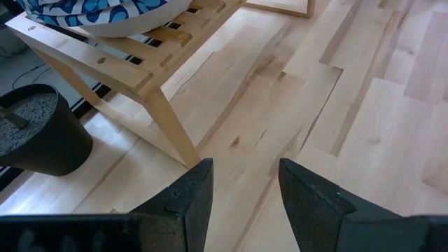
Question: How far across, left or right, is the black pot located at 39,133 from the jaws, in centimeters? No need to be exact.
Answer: Left 23 cm.

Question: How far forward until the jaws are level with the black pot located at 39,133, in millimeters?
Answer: 153 mm.

